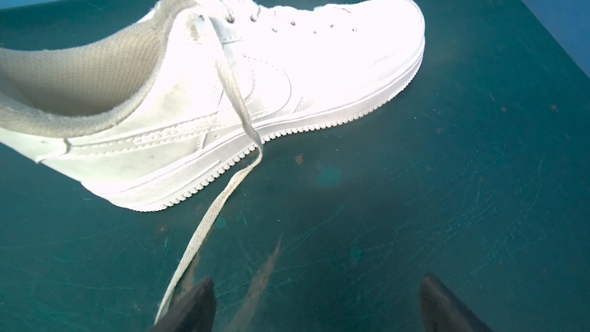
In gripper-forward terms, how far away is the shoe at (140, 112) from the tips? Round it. 0.06 m
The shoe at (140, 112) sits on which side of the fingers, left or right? left
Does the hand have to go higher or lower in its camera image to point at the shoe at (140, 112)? up
